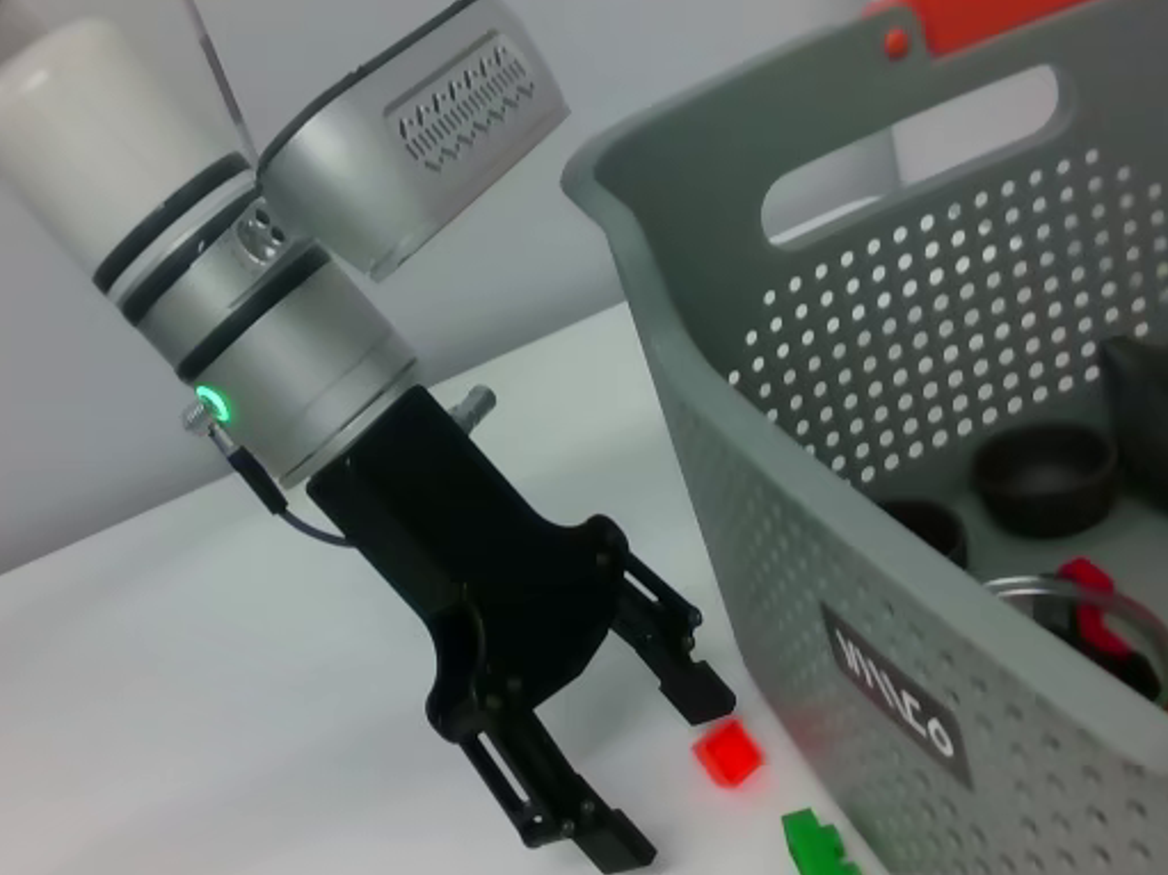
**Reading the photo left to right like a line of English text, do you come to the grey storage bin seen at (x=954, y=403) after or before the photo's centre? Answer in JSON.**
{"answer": "after"}

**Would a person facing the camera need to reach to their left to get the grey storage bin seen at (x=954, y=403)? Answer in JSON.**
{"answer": "yes"}

